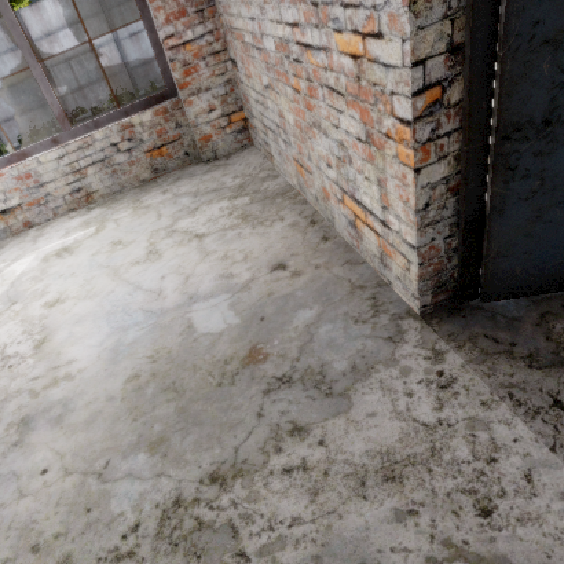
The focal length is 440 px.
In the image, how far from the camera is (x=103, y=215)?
4860mm

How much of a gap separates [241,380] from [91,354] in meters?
1.18

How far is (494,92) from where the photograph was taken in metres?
1.89

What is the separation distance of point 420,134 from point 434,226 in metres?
0.43

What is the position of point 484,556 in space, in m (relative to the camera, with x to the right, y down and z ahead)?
(0.65, 0.90, 1.41)

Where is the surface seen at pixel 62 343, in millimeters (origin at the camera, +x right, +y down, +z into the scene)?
(-1596, 445, 2985)

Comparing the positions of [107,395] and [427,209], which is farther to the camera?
[107,395]

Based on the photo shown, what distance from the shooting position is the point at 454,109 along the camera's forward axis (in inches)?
74.8

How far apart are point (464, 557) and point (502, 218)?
4.61 ft

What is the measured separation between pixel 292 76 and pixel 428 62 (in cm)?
150

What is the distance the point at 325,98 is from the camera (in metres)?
2.67

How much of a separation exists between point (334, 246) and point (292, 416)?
144 centimetres

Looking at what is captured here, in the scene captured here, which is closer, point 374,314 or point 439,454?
point 439,454

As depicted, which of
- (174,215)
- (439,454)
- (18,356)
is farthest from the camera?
(174,215)

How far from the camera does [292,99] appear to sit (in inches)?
129

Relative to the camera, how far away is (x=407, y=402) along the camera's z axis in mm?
1972

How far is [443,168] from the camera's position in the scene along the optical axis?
2.01m

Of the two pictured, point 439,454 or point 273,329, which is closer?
point 439,454

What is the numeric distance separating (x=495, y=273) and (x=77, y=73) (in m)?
19.0

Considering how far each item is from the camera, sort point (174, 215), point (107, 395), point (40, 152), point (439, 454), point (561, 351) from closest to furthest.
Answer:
point (439, 454), point (561, 351), point (107, 395), point (174, 215), point (40, 152)

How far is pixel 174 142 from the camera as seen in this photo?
207 inches

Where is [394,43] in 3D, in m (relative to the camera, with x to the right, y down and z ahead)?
(0.39, -0.85, 1.82)

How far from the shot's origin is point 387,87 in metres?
1.97
